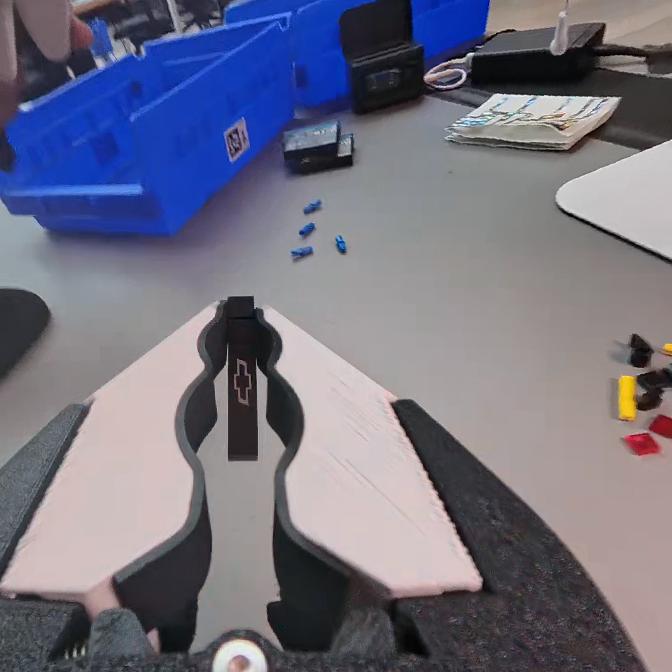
Depth estimate for the blue pins at pixel (309,230), please.
A. 10.0 centimeters
B. 74.7 centimeters
C. 38.2 centimeters
D. 19.5 centimeters
-> C
What is the distance between the camera and the small emblem at pixel (242,389)?
A. 22.8 centimeters
B. 42.4 centimeters
C. 12.3 centimeters
-> C
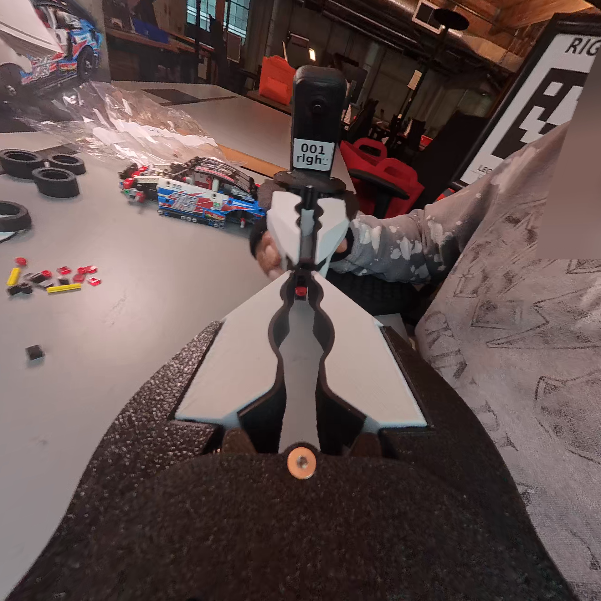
Depth estimate for the blue-white-red brick-built race car at pixel (195,195), please.
A. 37.9 centimeters
B. 13.3 centimeters
C. 22.4 centimeters
-> A
What is the distance between the camera and the flat grey table at pixel (136,325)?
A. 51.8 centimeters
B. 35.1 centimeters
C. 76.6 centimeters
D. 23.7 centimeters
-> D
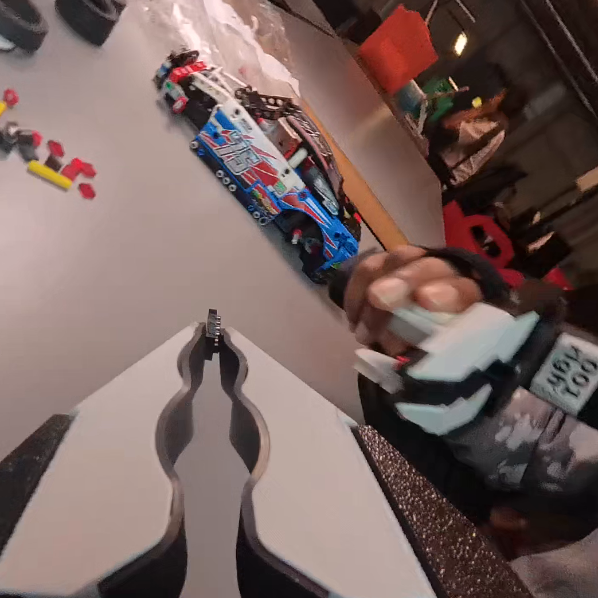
Depth estimate for pixel (125,535), please.
A. 2.9 centimeters
B. 0.6 centimeters
C. 6.2 centimeters
D. 1.4 centimeters
-> C
What is the distance between the camera and pixel (66,55)?
A. 18.4 centimeters
B. 34.1 centimeters
-> B
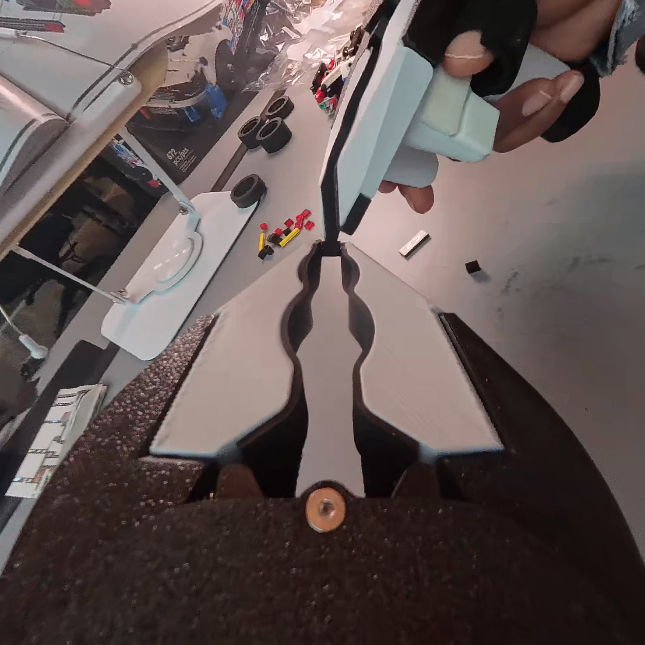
Depth estimate for the stand at pixel (154,165), please.
A. 3.6 centimeters
B. 7.9 centimeters
C. 17.4 centimeters
D. 37.9 centimeters
-> D
What is the distance between the camera and the grey table at pixel (601,318)?
A. 17.0 centimeters
B. 31.9 centimeters
-> A
